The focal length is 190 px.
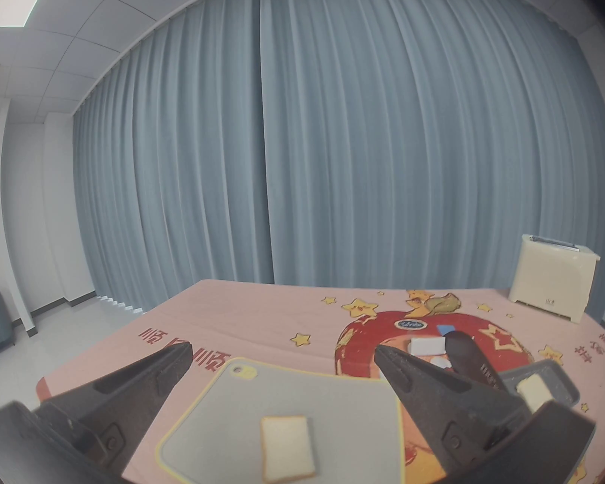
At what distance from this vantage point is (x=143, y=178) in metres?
1.23

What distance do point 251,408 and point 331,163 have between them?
3.298ft

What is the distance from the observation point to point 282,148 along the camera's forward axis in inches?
37.84

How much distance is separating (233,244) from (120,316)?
186.5 cm

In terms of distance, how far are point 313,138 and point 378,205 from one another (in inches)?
18.26

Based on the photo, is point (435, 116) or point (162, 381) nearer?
point (162, 381)

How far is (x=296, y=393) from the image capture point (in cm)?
21.4

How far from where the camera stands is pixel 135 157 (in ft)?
3.98

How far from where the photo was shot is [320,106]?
2.947 feet

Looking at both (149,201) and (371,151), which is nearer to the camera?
(371,151)

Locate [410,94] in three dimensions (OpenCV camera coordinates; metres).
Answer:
(0.540, -0.725, 0.764)

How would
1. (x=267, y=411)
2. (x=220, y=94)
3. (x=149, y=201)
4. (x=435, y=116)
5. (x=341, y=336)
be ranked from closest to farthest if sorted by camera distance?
(x=267, y=411) → (x=341, y=336) → (x=435, y=116) → (x=220, y=94) → (x=149, y=201)

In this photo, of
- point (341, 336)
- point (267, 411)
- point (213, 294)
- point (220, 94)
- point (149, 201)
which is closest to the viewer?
point (267, 411)

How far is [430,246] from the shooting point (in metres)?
0.89

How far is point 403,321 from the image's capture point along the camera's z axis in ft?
1.18

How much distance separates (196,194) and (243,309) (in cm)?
103.8

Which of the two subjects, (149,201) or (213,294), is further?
(149,201)

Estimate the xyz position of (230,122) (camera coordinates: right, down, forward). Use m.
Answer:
(-0.404, -0.700, 0.985)

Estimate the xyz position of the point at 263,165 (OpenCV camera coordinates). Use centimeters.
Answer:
(-20.8, -41.8, 101.3)

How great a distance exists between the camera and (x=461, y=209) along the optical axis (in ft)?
2.70

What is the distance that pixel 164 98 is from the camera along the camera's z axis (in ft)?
3.49

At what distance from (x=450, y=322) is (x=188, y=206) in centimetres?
145.1

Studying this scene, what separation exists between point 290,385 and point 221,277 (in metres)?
1.15
